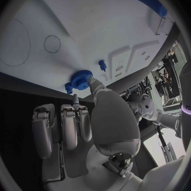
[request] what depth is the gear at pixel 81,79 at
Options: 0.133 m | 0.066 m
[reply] 0.133 m
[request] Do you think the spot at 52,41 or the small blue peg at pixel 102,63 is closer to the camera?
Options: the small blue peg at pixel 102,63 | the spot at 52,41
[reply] the spot at 52,41
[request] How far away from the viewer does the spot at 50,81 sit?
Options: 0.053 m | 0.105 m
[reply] 0.105 m
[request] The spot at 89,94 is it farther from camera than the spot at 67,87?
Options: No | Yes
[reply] Yes
